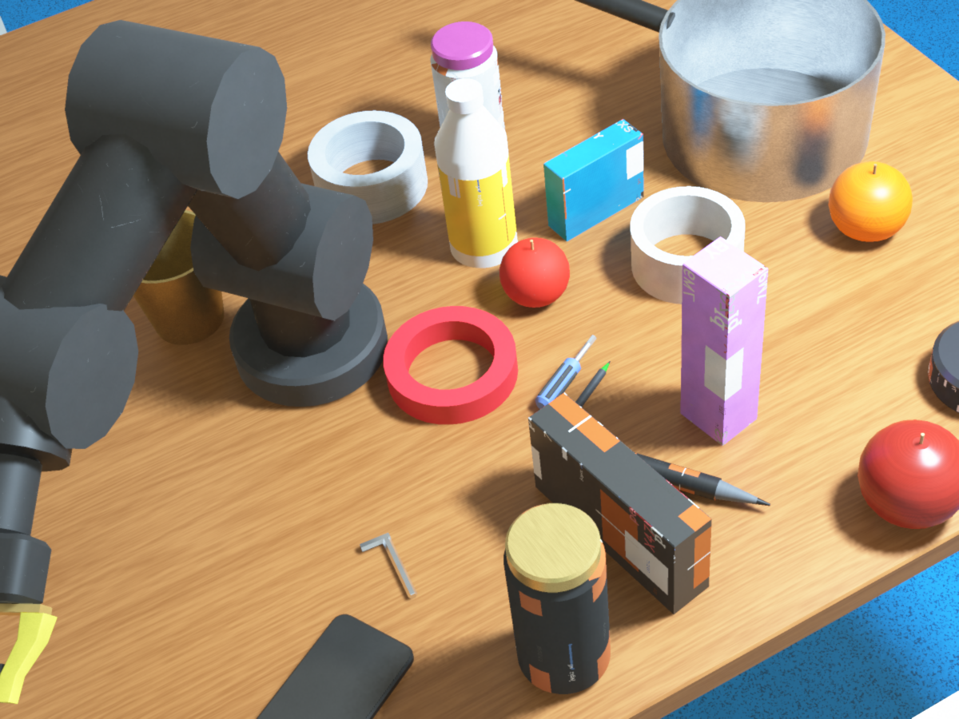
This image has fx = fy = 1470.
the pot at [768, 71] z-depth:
1.46 m
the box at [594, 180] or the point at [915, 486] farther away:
The box at [594, 180]
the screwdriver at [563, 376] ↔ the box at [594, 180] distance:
0.20 m
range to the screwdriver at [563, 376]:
1.21 m
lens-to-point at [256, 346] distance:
1.24 m
